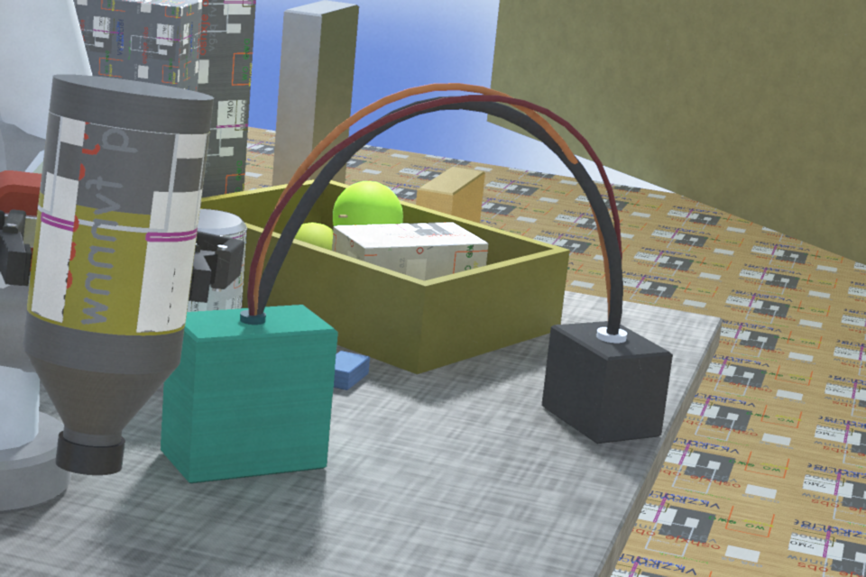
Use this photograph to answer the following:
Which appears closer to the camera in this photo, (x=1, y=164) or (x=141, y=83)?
(x=141, y=83)

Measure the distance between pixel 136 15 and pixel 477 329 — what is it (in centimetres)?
37.8

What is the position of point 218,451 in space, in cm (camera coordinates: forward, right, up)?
(109.9, -14.1, -10.7)

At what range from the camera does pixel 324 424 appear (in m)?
1.132

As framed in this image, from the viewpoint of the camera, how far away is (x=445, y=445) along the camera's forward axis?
120.6cm

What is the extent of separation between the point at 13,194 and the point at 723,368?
133.55 inches

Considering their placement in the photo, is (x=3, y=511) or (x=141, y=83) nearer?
(x=141, y=83)

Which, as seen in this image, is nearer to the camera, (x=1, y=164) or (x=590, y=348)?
(x=1, y=164)

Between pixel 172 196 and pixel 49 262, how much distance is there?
0.198ft

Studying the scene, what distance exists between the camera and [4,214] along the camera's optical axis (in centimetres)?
82.5

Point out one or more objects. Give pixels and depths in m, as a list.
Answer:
- block (350, 370): 1.297 m

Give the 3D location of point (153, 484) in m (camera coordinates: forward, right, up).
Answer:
(1.092, -0.183, -0.129)

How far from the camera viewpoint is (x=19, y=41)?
3.148ft

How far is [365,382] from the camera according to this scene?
4.323ft

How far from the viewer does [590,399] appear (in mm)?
1239

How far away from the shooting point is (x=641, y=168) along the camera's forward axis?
6088 millimetres

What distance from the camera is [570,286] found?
4657 millimetres

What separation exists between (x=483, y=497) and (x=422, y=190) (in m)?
2.894
